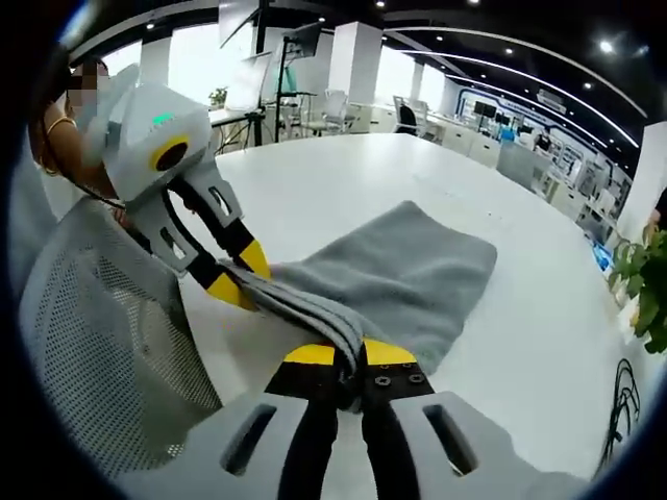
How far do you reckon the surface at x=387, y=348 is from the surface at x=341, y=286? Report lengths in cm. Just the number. 13.3
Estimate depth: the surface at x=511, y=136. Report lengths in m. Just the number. 2.318
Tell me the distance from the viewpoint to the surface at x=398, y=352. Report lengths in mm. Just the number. 91
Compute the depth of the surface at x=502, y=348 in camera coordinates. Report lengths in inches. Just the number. 7.5
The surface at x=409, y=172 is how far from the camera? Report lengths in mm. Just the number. 583
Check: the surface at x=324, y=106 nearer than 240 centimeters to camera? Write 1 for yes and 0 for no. 0
